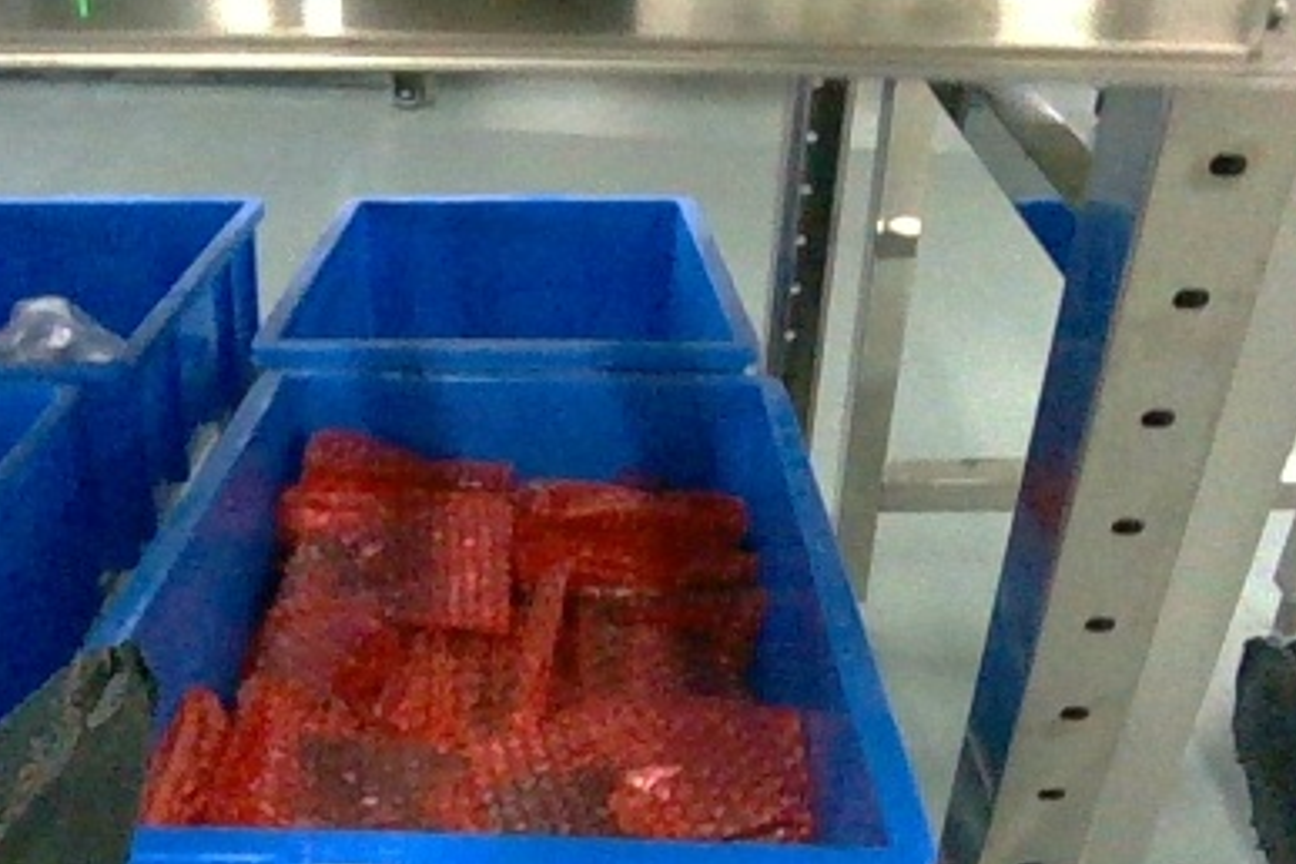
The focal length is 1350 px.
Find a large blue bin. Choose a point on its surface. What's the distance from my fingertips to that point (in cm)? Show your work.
Where the fingertips would meet: at (686, 704), depth ≈ 10.1 cm
Large blue bin: at (463, 282), depth ≈ 133.8 cm
Forward = object depth - fingertip depth = 133.8 - 10.1 = 123.7 cm
Right of the fingertips ≈ -11.1 cm
Down from the fingertips ≈ -13.8 cm
Straight-line distance = √(forward² + right² + down²) = √(123.7² + (-11.1)² + (-13.8)²) = 125.0 cm
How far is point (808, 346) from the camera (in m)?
1.19
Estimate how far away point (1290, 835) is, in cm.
9.4
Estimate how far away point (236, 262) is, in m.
1.22
